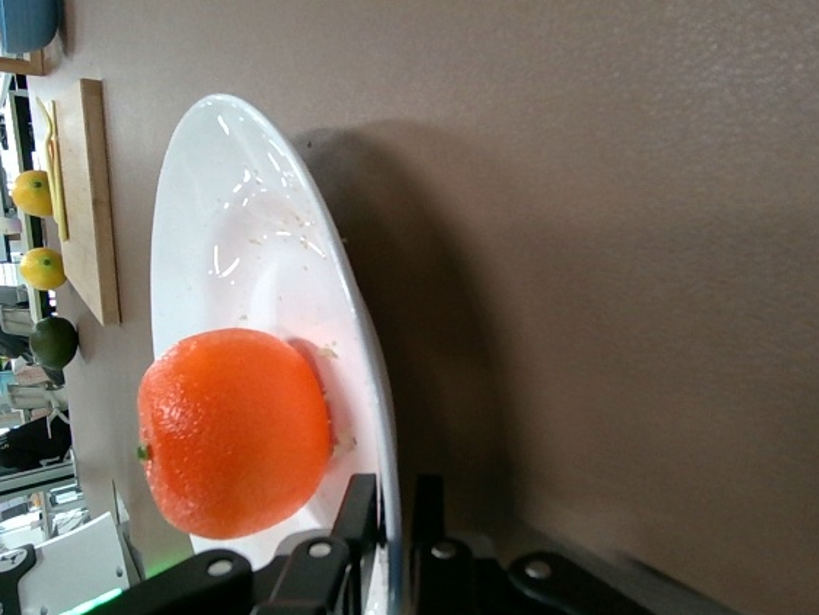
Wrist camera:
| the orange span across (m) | 0.060 |
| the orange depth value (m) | 0.171 |
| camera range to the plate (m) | 0.232 |
